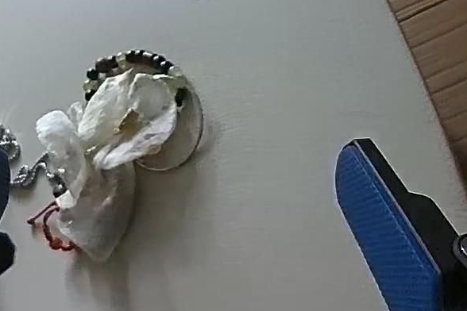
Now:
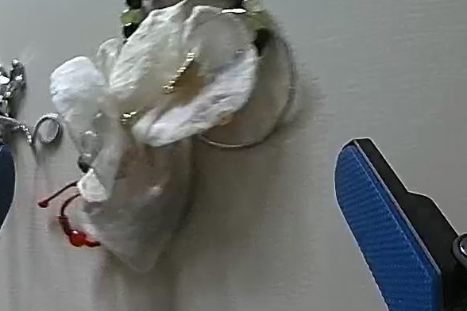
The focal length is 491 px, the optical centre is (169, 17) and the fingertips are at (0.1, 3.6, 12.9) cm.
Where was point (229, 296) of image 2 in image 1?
[166, 277]
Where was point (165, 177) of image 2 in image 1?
[115, 191]
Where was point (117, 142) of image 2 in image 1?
[83, 169]
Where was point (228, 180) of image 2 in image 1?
[160, 194]
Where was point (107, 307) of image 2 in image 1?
[76, 293]
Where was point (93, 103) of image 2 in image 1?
[66, 141]
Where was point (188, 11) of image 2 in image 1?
[131, 78]
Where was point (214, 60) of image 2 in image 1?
[148, 111]
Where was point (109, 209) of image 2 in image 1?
[77, 219]
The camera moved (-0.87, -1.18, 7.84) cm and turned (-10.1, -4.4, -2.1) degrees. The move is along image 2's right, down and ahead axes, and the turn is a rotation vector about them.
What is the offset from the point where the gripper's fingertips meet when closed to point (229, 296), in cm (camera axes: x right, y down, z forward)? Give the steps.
Same point in image 1: (166, 277)
Lens distortion: significant, but it mostly cancels in the depth
With the camera's turn undone = (166, 277) rotated by (10.1, 4.4, 2.1) degrees = (195, 175)
Parallax in y = 175 - 296 = -121 px
Pixels from centre = 175 - 17 = 158 px
Depth = (focal length * move down - pixels from centre * move ahead) / parallax = (491 * (-1.18) - 158 * 7.84) / (-121) = (-579.38 - 1238.72) / (-121) = -1818.1 / (-121) = 15.0 cm
Right of the camera ≈ 2.1 cm
Down from the camera ≈ 9.7 cm
From the fingertips = (right, down, depth) - fingertips = (2.1, 9.7, 15.0) - (0.1, 3.6, 12.9) = (2.0, 6.1, 2.1) cm
Between the fingers? no
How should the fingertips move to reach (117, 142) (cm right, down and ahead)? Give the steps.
Same point in image 1: (83, 169)
Lens distortion: small
With the camera's turn undone = (83, 169) rotated by (10.1, 4.4, 2.1) degrees = (120, 75)
Parallax in y = 75 - 142 = -67 px
Pixels from centre = 75 - 17 = 58 px
Depth = (focal length * move down - pixels from centre * move ahead) / parallax = (491 * (-1.18) - 58 * 7.84) / (-67) = (-579.38 - 454.72) / (-67) = -1034.1 / (-67) = 15.4 cm
Right of the camera = (x - centre x) * depth / focal length = (117 - 169) * 15.4 / 491 = -1.6 cm
Down from the camera = (y - centre y) * depth / focal length = (142 - 17) * 15.4 / 491 = 3.9 cm
From the fingertips = (right, down, depth) - fingertips = (-1.6, 3.9, 15.4) - (0.1, 3.6, 12.9) = (-1.7, 0.3, 2.5) cm
Between the fingers? no
